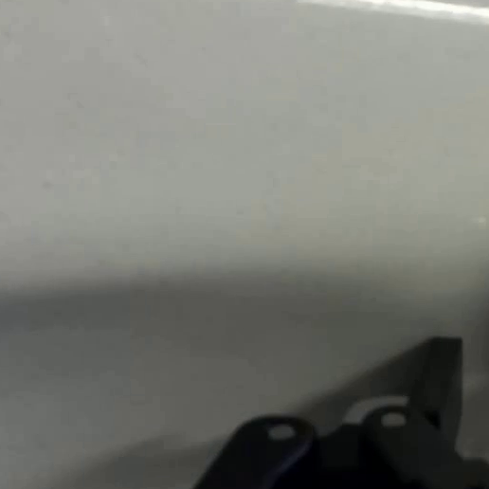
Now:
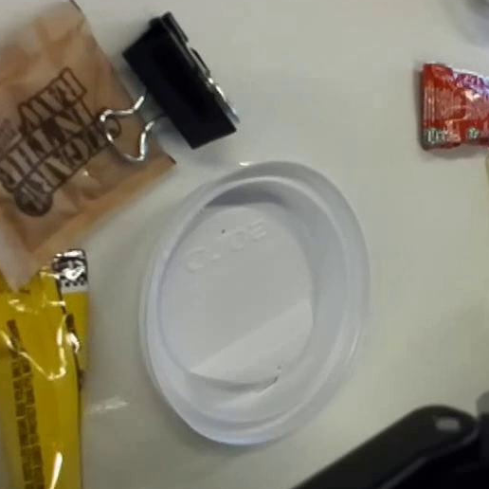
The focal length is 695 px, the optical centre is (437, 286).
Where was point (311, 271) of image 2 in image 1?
out of view
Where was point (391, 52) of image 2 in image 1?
out of view
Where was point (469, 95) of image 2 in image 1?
out of view
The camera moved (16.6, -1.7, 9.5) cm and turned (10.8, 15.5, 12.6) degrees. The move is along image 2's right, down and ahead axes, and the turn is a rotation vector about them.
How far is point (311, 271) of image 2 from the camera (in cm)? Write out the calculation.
In image 1: out of view, so can't triangulate
Depth by eye ≈ 25.7 cm
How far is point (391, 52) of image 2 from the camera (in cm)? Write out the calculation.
In image 1: out of view, so can't triangulate
Depth by eye ≈ 28.1 cm
